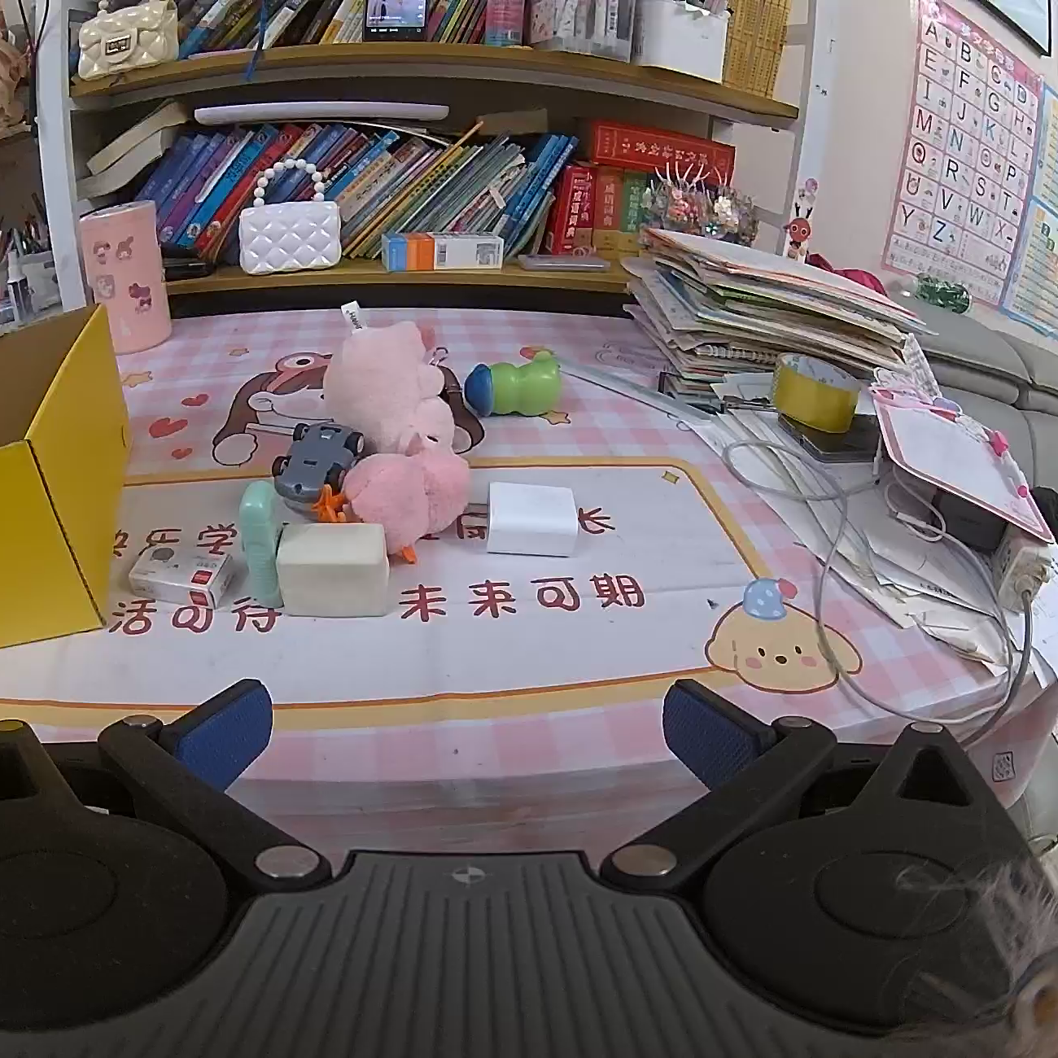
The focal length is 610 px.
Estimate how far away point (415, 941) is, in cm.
4.5
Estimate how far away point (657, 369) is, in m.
0.592
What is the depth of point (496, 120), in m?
0.674
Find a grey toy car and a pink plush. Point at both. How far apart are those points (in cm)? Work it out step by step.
Grey toy car: at (325, 449), depth ≈ 34.9 cm
Pink plush: at (380, 387), depth ≈ 36.2 cm
Offset across the image ≈ 5.0 cm
Depth offset = 36.2 − 34.9 = 1.3 cm
Distance = √(offset across the image² + depth offset²) = √(5.0² + 1.3²) = 5.2 cm
